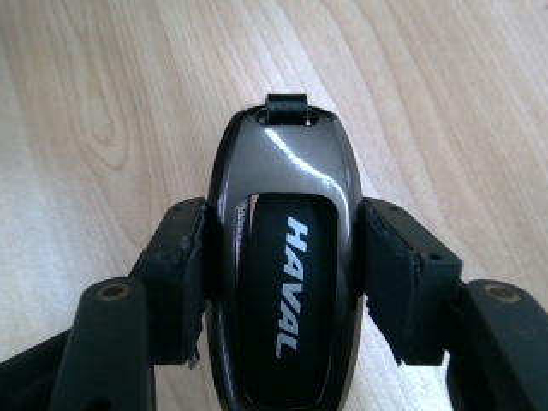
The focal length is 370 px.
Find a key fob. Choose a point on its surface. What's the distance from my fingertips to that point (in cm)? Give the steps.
Where the fingertips would meet: pixel (280, 226), depth ≈ 11.2 cm
Key fob: pixel (285, 197), depth ≈ 8.2 cm
Ahead = object depth - fingertip depth = 8.2 - 11.2 = -3.0 cm
Right of the fingertips ≈ -0.1 cm
Down from the fingertips ≈ -0.8 cm
Total distance = √(ahead² + right² + down²) = √((-3.0)² + (-0.1)² + (-0.8)²) = 3.1 cm
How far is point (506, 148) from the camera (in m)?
0.16
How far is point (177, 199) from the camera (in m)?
0.16
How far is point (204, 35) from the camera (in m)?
0.17
